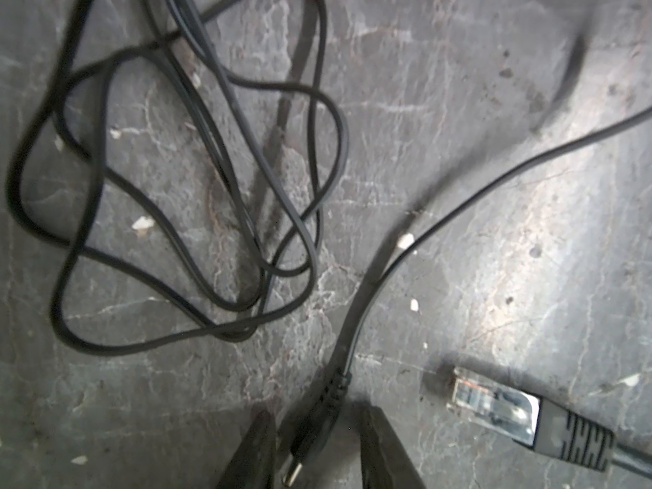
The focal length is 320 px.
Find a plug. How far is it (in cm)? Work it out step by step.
Position in the image: (314, 429)
Edges: (287, 486), (341, 372)
Apparent span = √((341 - 287)² + (486 - 372)²) = 126 px
Physical span ≈ 3.9 cm
Depth = focal length · physical span / apparent span = 320 · 3.9 / 126 = 9.9 cm
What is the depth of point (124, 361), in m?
0.092
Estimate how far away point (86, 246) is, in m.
0.086
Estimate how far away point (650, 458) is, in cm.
8.9
